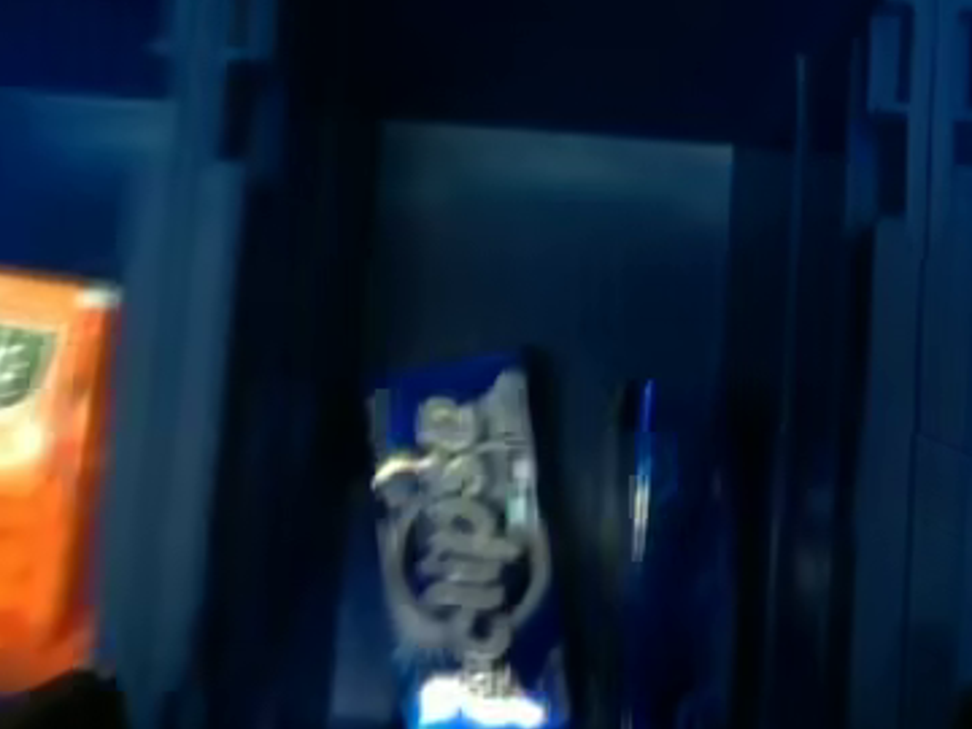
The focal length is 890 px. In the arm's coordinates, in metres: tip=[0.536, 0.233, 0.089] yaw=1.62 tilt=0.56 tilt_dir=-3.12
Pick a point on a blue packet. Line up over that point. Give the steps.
Blue packet: at (468, 573)
Going straight down, the gripper lands at: (542, 590)
Error right in the picture: about -0.014 m
Error up in the picture: about 0.004 m
Picture right, in the arm's axes = (cos(yaw), sin(yaw)) = (cos(1.62), sin(1.62)) = (-0.049, 0.999)
Picture up, in the arm's axes = (-sin(yaw), cos(yaw)) = (-0.999, -0.049)
Move = error right * picture right + error up * picture up = -0.014 * (-0.049, 0.999) + 0.004 * (-0.999, -0.049) = (-0.003, -0.014) m
Target = tip + move = (0.536, 0.233) + (-0.003, -0.014) = (0.533, 0.219) m
Length of the move = sqrt((-0.003)^2 + (-0.014)^2) = 0.014 m
Lined up before moving (within 0.02 m)? 0.014 < 0.02, so yes
